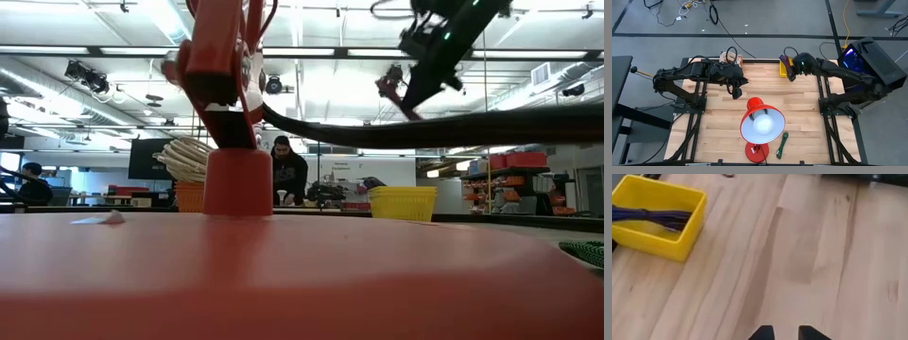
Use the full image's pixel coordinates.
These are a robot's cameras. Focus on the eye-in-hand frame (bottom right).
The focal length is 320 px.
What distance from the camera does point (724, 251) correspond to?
1.835 ft

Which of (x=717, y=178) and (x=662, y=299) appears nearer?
(x=662, y=299)

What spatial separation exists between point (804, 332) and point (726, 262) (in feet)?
1.49

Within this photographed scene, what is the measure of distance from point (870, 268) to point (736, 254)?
227mm

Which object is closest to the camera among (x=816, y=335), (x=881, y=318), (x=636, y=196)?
(x=816, y=335)

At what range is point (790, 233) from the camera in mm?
582

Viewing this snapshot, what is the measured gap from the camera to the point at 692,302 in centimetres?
50.3

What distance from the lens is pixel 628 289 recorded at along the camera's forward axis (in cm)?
51.8

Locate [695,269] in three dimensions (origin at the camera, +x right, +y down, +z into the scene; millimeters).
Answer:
(-108, 22, 539)

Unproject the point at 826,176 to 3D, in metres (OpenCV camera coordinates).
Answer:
(0.134, -0.161, 0.667)

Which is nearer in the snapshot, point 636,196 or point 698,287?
point 698,287

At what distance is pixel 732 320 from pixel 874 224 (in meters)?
0.31

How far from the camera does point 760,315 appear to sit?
1.607ft

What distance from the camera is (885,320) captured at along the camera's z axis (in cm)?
48.5

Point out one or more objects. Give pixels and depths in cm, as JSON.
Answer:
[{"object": "table", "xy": [874, 254], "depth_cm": 55.5}]

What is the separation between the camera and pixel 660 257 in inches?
21.77

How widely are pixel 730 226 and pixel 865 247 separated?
0.788 feet

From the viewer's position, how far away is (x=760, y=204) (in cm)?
62.3
